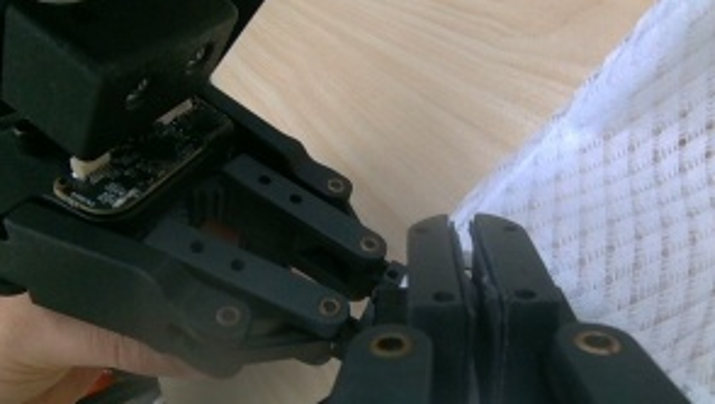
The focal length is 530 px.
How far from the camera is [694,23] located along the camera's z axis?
0.14 m

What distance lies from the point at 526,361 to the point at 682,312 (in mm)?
85

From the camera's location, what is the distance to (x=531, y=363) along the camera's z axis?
0.07m

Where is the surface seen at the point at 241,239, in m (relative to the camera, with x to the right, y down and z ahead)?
(-0.028, 0.009, 0.131)

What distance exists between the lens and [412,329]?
0.239 ft

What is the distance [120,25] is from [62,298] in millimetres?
53

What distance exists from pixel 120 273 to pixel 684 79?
14.8cm

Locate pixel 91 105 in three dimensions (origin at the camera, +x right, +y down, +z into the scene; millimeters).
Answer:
(-40, -14, 85)

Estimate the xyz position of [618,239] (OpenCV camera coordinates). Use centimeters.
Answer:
(7.5, 1.1, 14.4)

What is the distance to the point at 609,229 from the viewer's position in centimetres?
14.6

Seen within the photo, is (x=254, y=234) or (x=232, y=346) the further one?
(x=254, y=234)

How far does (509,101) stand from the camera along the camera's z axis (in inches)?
7.99

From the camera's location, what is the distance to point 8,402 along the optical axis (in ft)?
0.50

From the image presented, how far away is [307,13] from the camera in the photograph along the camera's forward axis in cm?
33.7

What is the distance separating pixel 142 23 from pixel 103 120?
0.02 meters

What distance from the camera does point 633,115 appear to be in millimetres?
149

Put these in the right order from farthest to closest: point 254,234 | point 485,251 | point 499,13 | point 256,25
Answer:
1. point 256,25
2. point 499,13
3. point 254,234
4. point 485,251

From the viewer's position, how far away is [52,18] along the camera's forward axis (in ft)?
0.27

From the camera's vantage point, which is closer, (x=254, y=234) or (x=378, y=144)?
(x=254, y=234)

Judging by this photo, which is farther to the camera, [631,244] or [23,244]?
[631,244]

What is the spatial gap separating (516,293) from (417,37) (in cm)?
20.3

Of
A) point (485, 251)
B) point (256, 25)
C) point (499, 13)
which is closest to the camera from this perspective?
point (485, 251)

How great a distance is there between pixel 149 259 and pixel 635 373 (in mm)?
81
